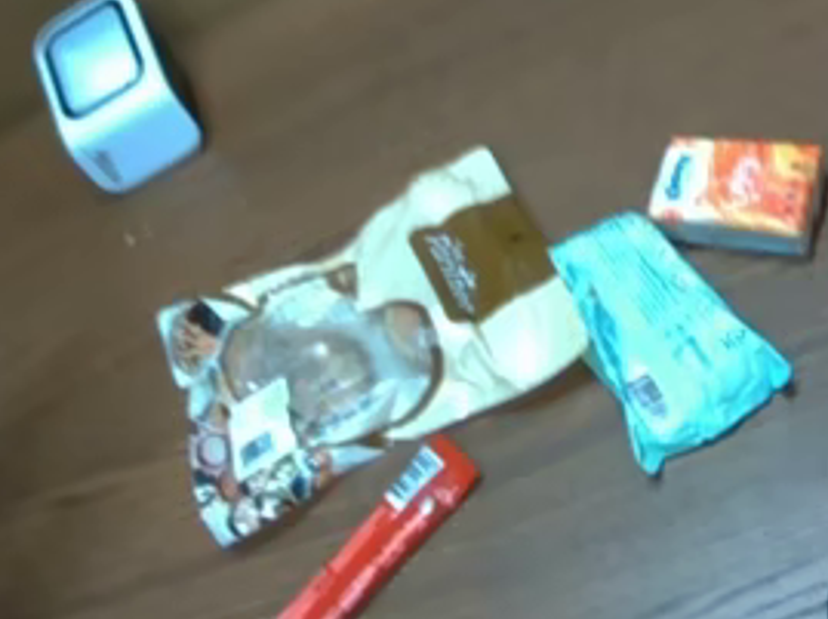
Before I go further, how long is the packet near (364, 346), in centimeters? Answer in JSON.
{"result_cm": 22.1}
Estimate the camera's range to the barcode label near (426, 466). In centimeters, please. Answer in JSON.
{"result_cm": 50.0}
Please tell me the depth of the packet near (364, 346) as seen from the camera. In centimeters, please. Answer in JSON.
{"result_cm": 54.6}
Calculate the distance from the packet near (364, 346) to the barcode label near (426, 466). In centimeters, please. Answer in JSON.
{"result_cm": 7.6}
